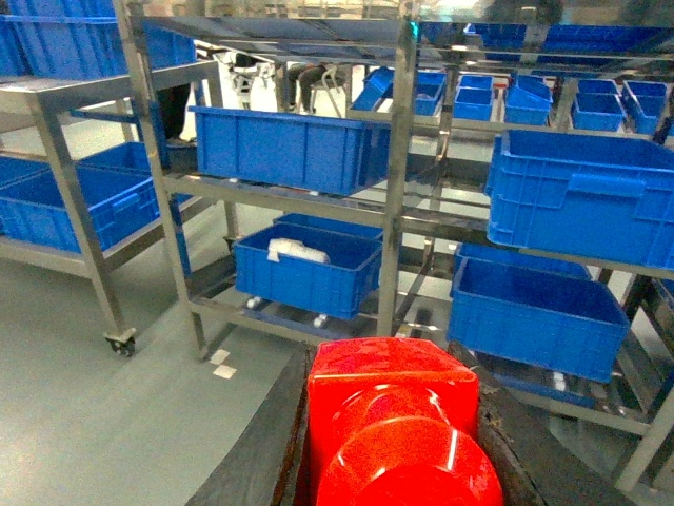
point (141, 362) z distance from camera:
1.49m.
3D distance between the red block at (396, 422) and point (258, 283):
1.32m.
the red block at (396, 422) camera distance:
0.07m.
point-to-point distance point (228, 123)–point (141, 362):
0.92m.
